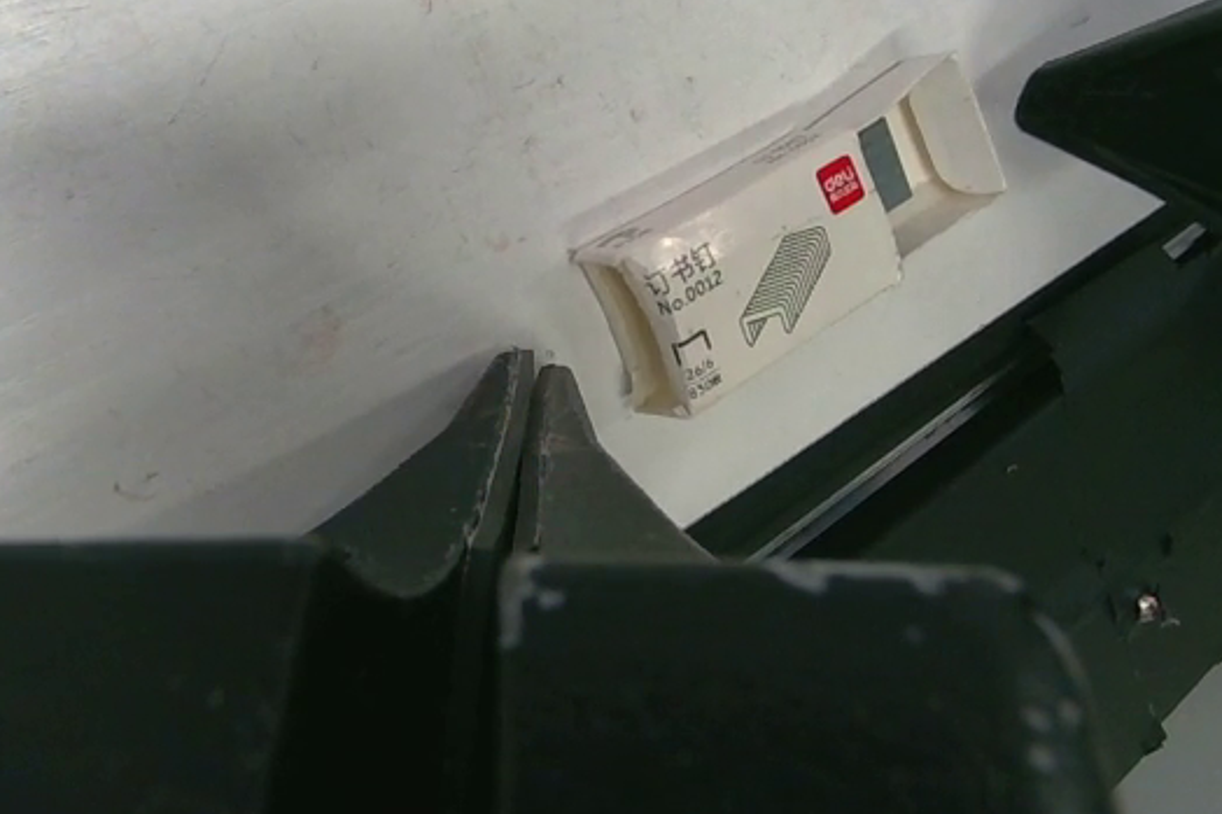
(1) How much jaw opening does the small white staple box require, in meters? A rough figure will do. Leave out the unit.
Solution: 0.03
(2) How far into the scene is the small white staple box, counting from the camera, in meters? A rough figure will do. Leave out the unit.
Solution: 0.15
